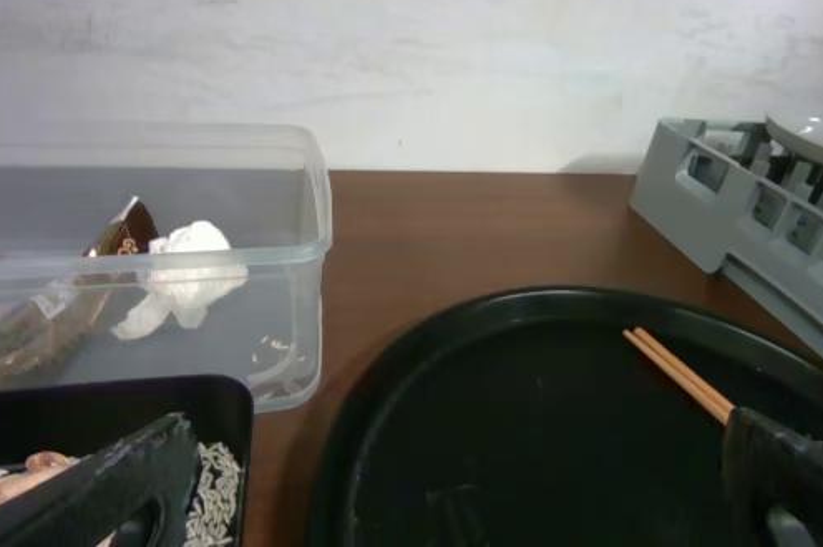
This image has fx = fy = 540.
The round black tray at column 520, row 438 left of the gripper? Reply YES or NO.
NO
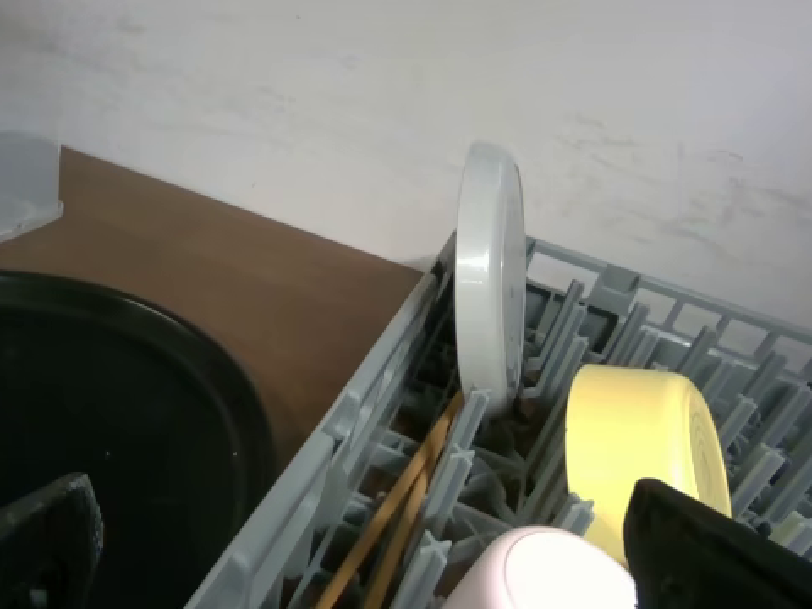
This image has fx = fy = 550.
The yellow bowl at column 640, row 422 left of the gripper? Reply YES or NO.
NO
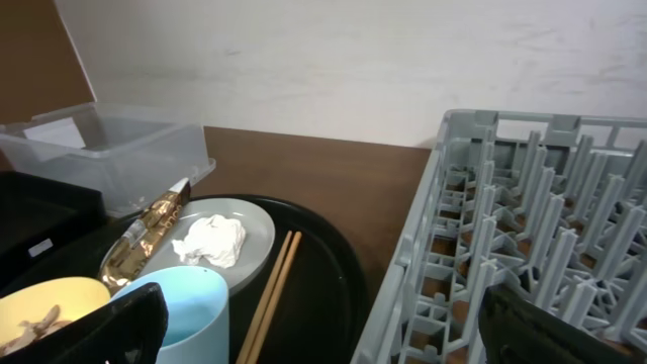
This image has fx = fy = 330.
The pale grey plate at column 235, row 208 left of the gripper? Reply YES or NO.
YES
